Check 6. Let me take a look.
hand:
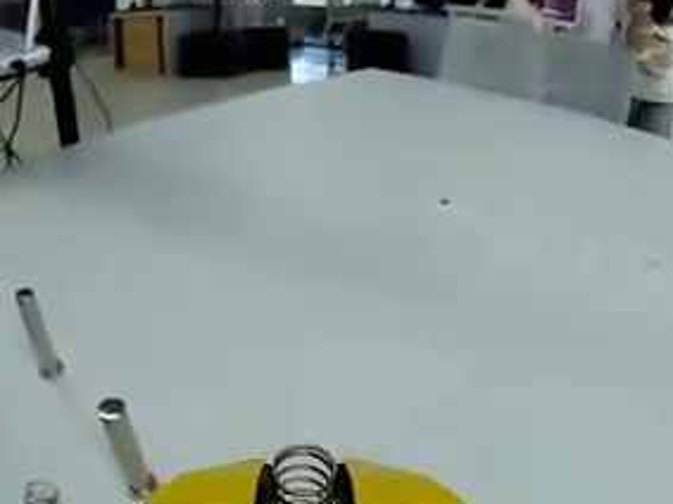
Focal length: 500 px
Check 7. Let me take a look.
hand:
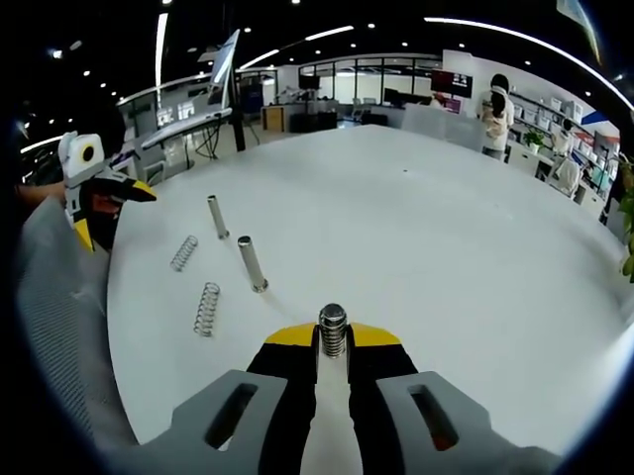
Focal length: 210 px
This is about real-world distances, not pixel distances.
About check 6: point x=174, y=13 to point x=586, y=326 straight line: 5.182 m
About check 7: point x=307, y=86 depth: 3.876 m
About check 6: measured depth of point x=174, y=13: 4.515 m
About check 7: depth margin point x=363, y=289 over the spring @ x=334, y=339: 0.073 m
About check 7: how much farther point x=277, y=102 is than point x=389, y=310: 4.632 m
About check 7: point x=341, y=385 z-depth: 0.117 m
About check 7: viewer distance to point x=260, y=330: 0.154 m
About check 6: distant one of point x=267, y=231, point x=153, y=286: Point x=267, y=231
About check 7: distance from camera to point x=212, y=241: 0.248 m
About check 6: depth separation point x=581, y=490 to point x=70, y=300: 0.119 m
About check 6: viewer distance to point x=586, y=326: 0.329 m
